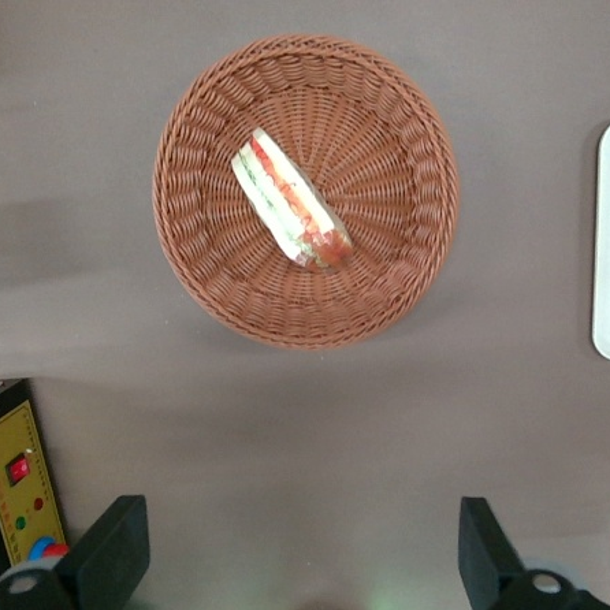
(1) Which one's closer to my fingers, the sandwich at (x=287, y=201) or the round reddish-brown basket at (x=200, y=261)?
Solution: the sandwich
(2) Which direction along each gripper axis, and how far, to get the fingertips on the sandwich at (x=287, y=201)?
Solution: left 3.8 cm, up 11.7 cm, forward 32.8 cm
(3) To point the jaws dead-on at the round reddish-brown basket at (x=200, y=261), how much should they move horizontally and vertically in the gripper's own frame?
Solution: left 13.6 cm, up 6.3 cm
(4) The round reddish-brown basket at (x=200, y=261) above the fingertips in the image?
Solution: yes
